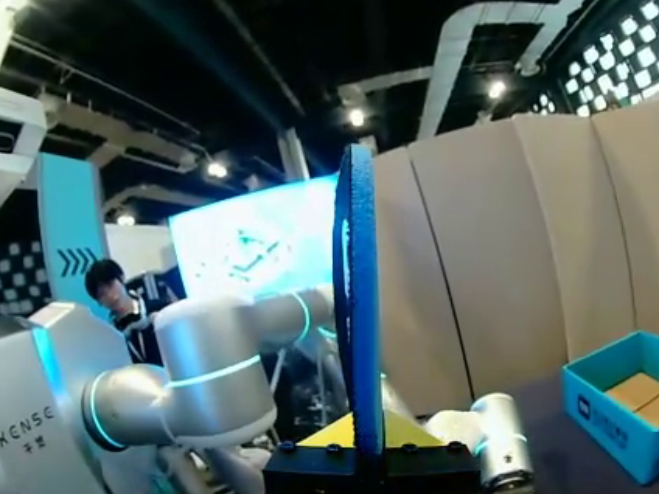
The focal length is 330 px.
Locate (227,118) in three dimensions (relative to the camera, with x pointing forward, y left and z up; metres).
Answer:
(4.808, 1.661, 2.074)

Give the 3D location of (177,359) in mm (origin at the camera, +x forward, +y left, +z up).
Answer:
(334, 179, -122)

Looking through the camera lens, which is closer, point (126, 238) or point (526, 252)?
point (526, 252)

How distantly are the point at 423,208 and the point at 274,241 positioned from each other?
89.7cm

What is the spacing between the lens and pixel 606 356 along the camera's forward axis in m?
0.598

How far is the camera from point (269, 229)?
1.844 meters

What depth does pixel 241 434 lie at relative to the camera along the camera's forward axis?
0.318 meters

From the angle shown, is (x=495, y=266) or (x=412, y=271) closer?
(x=495, y=266)

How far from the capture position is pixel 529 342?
166.1 centimetres

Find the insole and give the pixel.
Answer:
[358,297]

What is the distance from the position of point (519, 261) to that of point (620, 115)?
141.7 centimetres

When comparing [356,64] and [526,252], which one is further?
[356,64]

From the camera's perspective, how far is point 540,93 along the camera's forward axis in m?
4.832

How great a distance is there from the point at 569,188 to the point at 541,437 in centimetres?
162.3

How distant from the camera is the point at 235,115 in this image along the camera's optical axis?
15.736ft

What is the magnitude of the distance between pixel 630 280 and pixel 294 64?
4721mm

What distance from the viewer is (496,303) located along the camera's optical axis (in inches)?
68.53

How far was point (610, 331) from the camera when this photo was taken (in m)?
1.556
